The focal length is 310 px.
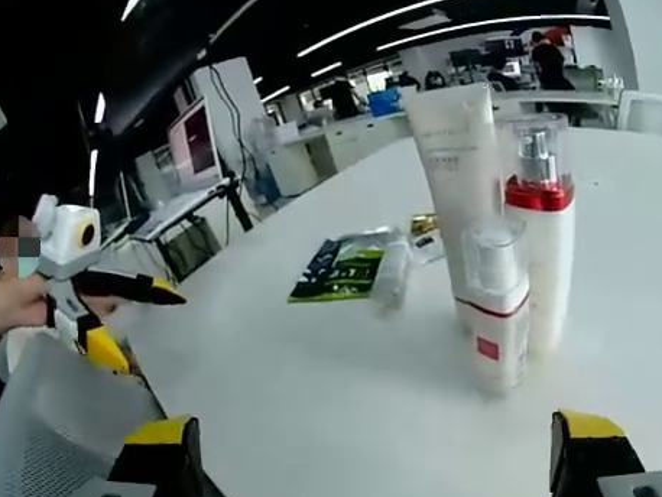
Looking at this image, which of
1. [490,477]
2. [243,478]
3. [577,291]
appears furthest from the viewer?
[577,291]

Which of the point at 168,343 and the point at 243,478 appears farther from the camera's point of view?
the point at 168,343

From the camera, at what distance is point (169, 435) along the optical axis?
0.08 meters

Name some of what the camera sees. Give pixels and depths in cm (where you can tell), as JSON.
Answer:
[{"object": "red label", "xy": [489, 348], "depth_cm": 14.7}, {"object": "tall white tube", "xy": [454, 169], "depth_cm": 17.1}, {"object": "red band", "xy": [541, 197]}]

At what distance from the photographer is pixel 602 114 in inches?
76.72

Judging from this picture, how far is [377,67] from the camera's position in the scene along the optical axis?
4.83 meters

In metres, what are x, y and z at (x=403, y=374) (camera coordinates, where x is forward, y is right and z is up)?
(0.219, 0.056, -0.098)

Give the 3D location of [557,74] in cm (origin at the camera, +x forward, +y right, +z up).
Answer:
(257.8, 265.6, 233.2)

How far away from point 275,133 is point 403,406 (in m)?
3.86

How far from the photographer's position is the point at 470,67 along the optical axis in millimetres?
4023

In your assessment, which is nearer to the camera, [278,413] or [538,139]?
[538,139]

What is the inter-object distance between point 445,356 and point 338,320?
4.93 inches

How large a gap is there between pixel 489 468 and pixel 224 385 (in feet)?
0.85

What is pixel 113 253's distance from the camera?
61.79 inches

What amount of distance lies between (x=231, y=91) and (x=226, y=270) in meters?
4.59

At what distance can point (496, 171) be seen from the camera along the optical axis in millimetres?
154

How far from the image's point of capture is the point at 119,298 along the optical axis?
28.3 centimetres

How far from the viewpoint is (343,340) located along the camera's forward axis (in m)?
0.28
